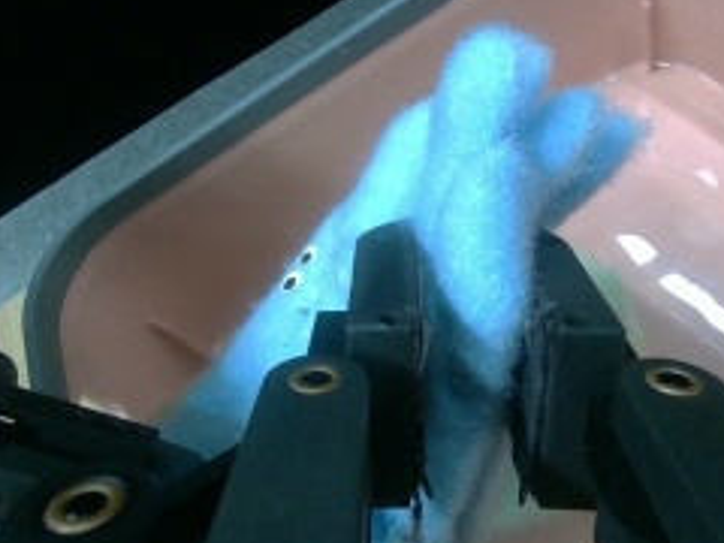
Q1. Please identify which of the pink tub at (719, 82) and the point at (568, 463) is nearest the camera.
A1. point at (568, 463)

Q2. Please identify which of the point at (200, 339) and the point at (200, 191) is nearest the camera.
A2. point at (200, 191)

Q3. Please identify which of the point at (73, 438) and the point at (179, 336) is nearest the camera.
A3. point at (73, 438)

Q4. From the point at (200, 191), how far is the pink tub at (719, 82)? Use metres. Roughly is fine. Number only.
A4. 0.21

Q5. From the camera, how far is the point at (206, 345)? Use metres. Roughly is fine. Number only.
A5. 0.28

